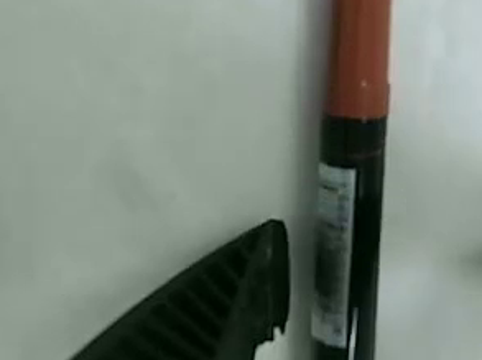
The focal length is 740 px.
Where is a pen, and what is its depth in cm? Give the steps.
Location: (357, 81)
Endpoints: (316, 245), (378, 246)
Size in pixels = sqrt((378 - 316)**2 + (246 - 245)**2) = 62 px
Actual size ~ 1.2 cm
Distance from the camera = focal length * actual size / size in pixels = 740 * 1.2 / 62 = 14.3 cm
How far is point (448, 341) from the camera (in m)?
0.162
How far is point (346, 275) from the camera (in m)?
0.143
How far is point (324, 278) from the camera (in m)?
0.144
